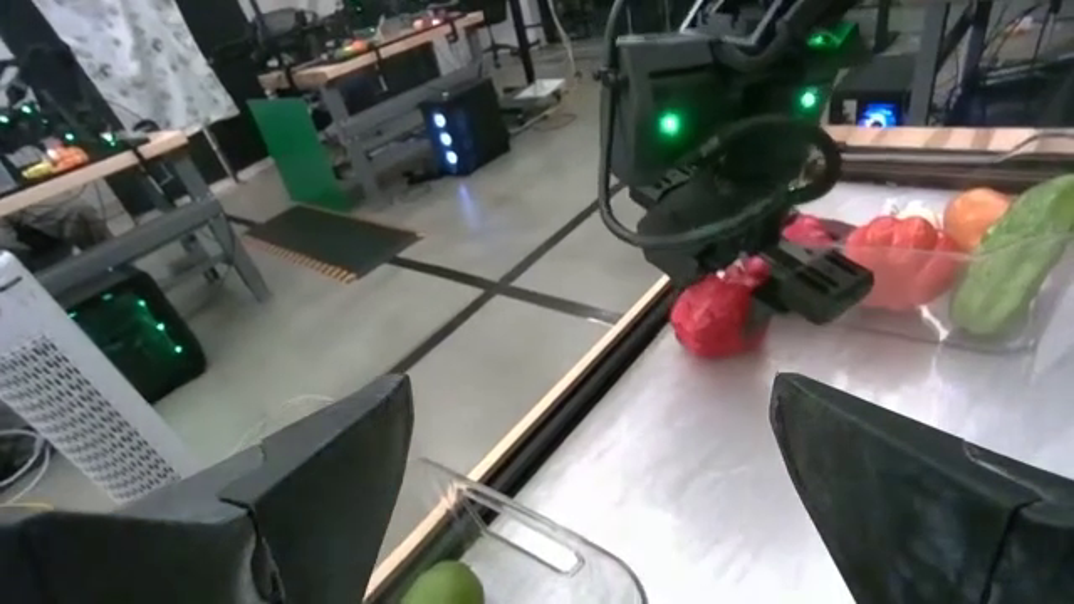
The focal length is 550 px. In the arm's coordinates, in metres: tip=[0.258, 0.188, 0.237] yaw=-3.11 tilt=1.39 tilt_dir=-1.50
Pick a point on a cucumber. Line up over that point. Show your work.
Cucumber: at (1016, 257)
Going straight down, the gripper lands: below the image
Error right in the image ≈ 0.299 m
Error up in the image ≈ 0.261 m
Image right, in the arm's axes = (cos(yaw), sin(yaw)) = (cos(-3.11), sin(-3.11)) = (-1.000, -0.032)
Image up, in the arm's axes = (-sin(yaw), cos(yaw)) = (0.032, -1.000)
Move = error right · image right + error up · image up = 0.299 · (-1.000, -0.032) + 0.261 · (0.032, -1.000) = (-0.291, -0.271) m
Goal = tip + move = (0.258, 0.188) + (-0.291, -0.271) = (-0.033, -0.083) m
Distance to move = √((-0.291)² + (-0.271)²) = 0.398 m
Already lined up (within 0.02 m)? 0.398 ≥ 0.02, so no
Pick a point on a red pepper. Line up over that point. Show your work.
Red pepper: at (896, 245)
Going straight down, the gripper lands: below the image
Error right in the image ≈ 0.241 m
Error up in the image ≈ 0.304 m
Image right, in the arm's axes = (cos(yaw), sin(yaw)) = (cos(-3.11), sin(-3.11)) = (-1.000, -0.032)
Image up, in the arm's axes = (-sin(yaw), cos(yaw)) = (0.032, -1.000)
Move = error right · image right + error up · image up = 0.241 · (-1.000, -0.032) + 0.304 · (0.032, -1.000) = (-0.231, -0.312) m
Goal = tip + move = (0.258, 0.188) + (-0.231, -0.312) = (0.027, -0.124) m
Distance to move = √((-0.231)² + (-0.312)²) = 0.388 m
Already lined up (within 0.02 m)? 0.388 ≥ 0.02, so no
